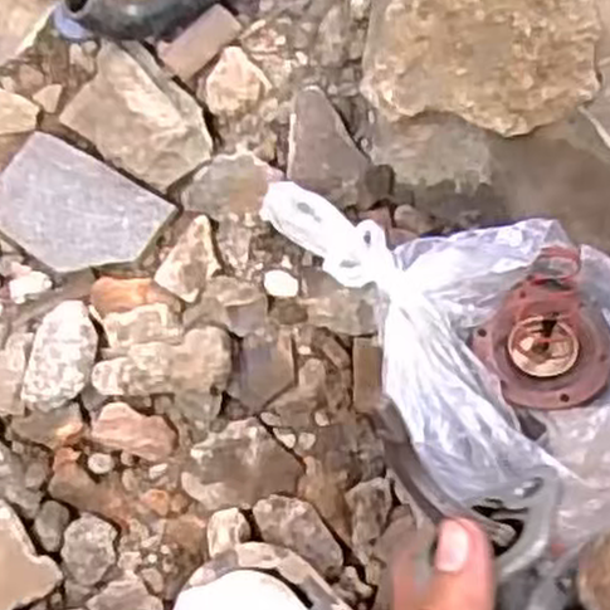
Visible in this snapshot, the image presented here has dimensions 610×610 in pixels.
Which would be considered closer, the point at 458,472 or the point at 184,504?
the point at 458,472

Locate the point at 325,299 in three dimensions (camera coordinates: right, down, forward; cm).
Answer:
(1.2, -0.2, 56.7)

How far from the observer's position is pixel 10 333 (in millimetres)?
609

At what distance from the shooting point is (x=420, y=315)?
0.524m

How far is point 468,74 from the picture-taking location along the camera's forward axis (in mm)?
539

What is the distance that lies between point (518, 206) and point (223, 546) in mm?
255

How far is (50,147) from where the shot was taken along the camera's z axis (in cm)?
62.2

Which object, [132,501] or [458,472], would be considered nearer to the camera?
[458,472]

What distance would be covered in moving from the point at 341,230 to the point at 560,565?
29.7 centimetres

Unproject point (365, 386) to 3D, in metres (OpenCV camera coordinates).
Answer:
(0.035, 0.048, 0.566)

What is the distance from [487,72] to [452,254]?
0.330 ft

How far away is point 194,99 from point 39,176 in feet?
0.343

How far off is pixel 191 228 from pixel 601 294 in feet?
0.795

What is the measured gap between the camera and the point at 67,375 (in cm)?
57.5

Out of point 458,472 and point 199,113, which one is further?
point 199,113

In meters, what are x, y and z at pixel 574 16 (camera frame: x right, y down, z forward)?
(0.146, -0.155, 0.535)

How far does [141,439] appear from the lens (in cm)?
57.1

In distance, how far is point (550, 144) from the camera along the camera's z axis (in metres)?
0.557

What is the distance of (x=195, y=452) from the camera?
570 millimetres

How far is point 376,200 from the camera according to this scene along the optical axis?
585 millimetres

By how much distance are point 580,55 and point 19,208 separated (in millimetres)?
338
